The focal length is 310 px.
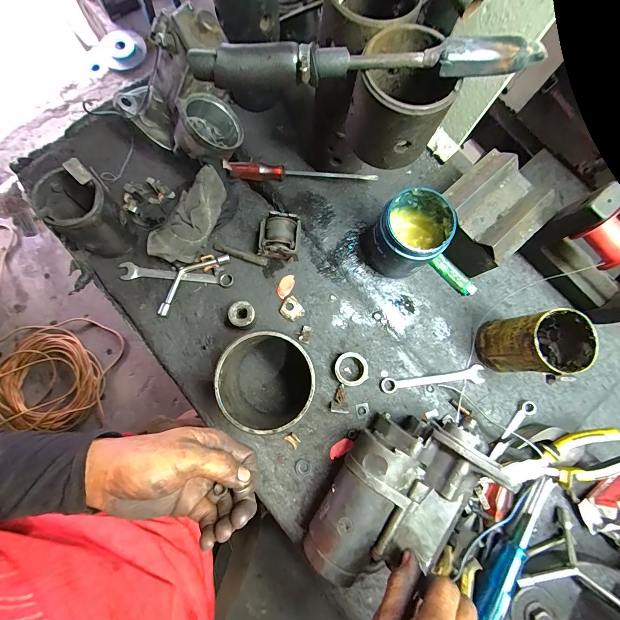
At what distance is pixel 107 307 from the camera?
4.203ft

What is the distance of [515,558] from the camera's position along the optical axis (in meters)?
0.37

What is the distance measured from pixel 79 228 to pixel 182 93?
0.674 feet

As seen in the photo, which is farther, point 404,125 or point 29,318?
point 29,318

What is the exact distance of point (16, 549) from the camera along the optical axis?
0.24 meters

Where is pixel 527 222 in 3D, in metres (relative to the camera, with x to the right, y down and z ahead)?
(0.278, -0.113, 0.399)

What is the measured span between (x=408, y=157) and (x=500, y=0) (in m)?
0.36

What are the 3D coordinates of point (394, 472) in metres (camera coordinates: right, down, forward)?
(0.094, 0.180, 0.345)

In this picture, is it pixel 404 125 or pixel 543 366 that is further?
pixel 543 366

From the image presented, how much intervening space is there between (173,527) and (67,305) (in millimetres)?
1215

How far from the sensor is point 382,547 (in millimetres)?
333

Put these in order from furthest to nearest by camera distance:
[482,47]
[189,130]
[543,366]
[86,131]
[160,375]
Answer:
1. [160,375]
2. [86,131]
3. [189,130]
4. [543,366]
5. [482,47]

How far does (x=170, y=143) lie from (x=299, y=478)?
1.668 ft

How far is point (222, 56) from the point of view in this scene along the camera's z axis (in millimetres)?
244

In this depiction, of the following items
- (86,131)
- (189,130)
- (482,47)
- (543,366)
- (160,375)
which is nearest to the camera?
(482,47)

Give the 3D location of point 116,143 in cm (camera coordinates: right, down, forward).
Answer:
(-30.4, -26.2, 49.1)

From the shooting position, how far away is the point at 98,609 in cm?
24.2

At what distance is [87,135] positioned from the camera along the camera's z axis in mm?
493

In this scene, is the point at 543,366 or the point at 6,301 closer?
the point at 543,366

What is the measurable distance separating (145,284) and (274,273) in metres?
0.19

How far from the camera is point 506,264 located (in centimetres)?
47.9

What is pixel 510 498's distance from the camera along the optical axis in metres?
0.40
